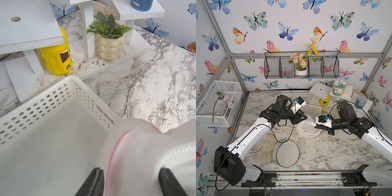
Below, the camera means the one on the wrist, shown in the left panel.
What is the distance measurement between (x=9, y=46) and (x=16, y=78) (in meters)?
0.162

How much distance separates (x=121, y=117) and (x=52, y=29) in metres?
0.259

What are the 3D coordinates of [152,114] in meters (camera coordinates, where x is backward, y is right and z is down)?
(-0.393, 0.167, 0.047)

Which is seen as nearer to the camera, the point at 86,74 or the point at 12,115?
the point at 12,115

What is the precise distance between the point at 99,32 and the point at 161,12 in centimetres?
19.8

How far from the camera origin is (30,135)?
0.368m

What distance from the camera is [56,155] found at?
1.128ft

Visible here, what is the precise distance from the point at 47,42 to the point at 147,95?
0.986ft

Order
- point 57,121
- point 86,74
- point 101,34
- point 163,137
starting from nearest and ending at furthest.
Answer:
point 163,137, point 57,121, point 101,34, point 86,74

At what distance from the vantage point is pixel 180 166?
0.262 ft

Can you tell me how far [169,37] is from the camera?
61.6cm

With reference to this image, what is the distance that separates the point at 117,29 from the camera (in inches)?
15.48

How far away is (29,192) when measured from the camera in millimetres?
312

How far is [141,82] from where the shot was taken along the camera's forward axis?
0.452m

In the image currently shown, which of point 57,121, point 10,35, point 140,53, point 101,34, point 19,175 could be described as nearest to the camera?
point 10,35

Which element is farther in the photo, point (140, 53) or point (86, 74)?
point (140, 53)

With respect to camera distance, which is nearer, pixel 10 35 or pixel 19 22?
pixel 10 35

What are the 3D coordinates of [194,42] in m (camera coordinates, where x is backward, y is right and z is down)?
(-0.555, 0.447, -0.245)

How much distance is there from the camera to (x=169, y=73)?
47.5 cm

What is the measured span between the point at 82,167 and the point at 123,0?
0.436 meters

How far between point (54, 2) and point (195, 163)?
0.675 meters

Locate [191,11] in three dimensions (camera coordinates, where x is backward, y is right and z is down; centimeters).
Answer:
(-49.0, 38.2, -33.3)

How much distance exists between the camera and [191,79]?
18.13 inches
